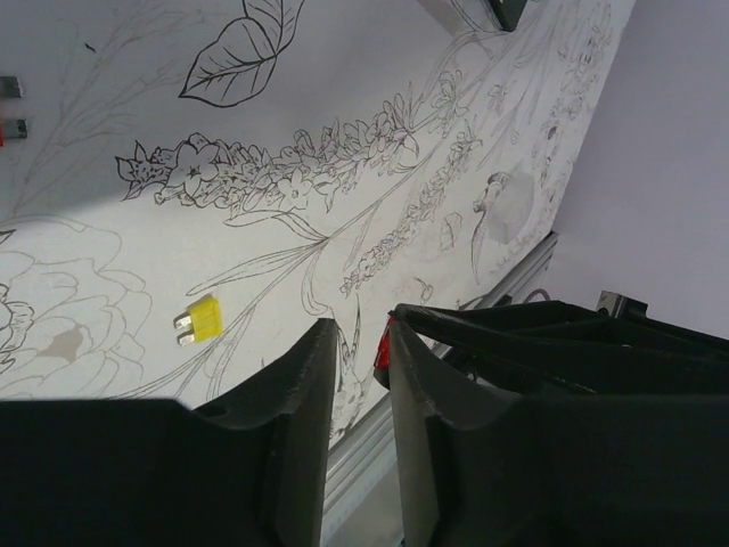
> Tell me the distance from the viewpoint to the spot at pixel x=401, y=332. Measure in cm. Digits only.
12.6
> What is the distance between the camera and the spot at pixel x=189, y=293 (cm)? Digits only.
18.0
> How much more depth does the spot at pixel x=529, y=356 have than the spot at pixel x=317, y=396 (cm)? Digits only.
4.3
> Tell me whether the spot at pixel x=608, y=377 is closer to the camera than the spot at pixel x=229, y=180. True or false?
True.
